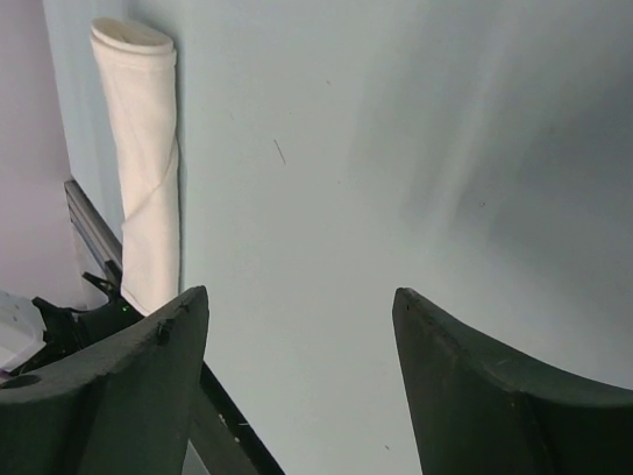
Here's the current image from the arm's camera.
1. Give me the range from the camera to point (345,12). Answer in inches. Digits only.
7.6
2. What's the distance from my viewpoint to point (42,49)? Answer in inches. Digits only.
24.3
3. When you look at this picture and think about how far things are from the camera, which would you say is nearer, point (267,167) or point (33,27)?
point (267,167)
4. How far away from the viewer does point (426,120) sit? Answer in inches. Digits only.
6.9
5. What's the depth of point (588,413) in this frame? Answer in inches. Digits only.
1.9
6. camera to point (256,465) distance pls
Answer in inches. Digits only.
15.9
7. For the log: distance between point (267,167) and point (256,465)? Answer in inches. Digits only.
11.1
